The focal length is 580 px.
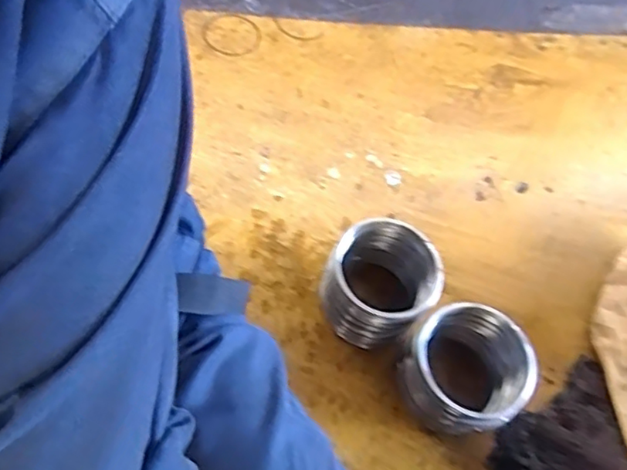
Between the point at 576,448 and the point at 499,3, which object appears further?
the point at 499,3

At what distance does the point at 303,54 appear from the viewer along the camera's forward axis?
126.3 centimetres

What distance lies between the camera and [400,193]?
1.111 metres

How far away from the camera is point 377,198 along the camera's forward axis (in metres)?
1.098

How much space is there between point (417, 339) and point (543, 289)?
0.331 meters

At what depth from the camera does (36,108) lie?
0.549ft

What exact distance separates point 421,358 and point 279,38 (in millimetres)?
792

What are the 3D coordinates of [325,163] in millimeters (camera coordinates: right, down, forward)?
(23, -137, 1122)

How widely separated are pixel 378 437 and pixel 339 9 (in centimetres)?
93.9

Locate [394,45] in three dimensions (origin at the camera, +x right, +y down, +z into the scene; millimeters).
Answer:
(178, -419, 1285)

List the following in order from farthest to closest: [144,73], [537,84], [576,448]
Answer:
1. [537,84]
2. [576,448]
3. [144,73]

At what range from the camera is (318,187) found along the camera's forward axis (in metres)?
1.089

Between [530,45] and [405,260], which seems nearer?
[405,260]

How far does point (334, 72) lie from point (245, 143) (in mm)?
272

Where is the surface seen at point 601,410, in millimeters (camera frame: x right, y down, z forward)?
(430, 263, 897)

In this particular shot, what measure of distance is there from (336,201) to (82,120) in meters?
0.919

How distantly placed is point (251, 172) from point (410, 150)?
31.6 cm

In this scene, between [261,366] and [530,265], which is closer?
[261,366]

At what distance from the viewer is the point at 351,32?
51.17 inches

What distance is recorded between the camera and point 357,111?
3.900 ft

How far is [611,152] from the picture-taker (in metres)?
1.180

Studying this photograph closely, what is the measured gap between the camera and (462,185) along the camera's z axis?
1.122 metres

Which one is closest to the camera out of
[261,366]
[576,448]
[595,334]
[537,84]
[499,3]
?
[261,366]
